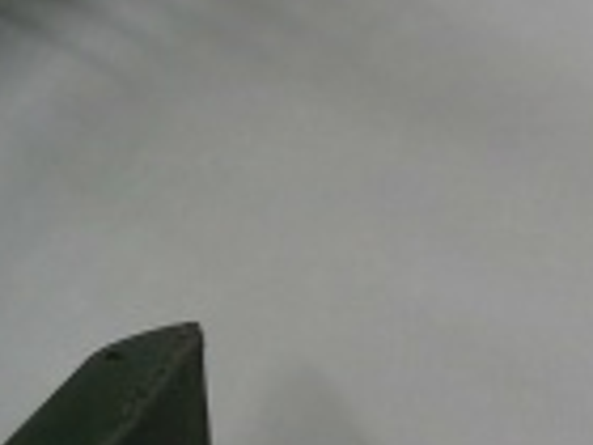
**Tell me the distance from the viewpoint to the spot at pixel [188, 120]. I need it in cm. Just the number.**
15.9

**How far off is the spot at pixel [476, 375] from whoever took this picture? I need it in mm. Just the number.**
126

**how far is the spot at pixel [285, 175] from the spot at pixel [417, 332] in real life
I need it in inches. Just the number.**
1.4

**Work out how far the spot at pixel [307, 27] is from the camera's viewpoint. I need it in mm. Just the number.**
168

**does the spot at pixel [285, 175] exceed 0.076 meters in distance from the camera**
yes

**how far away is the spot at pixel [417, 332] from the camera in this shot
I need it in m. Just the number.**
0.131

